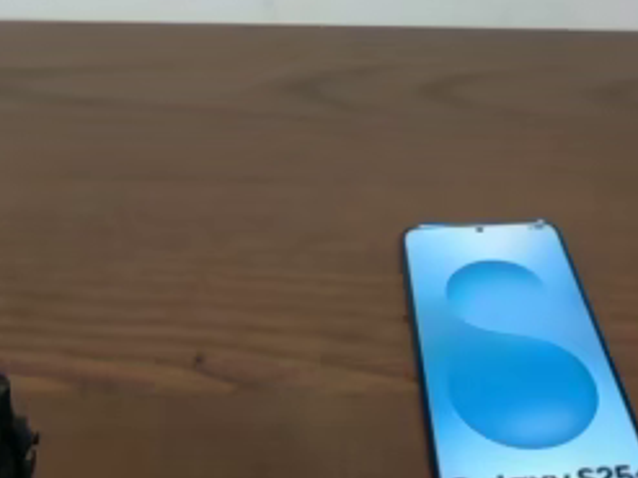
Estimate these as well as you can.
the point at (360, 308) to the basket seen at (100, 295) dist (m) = basket not visible
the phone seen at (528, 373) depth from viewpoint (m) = 0.32
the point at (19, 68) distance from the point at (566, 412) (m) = 0.42
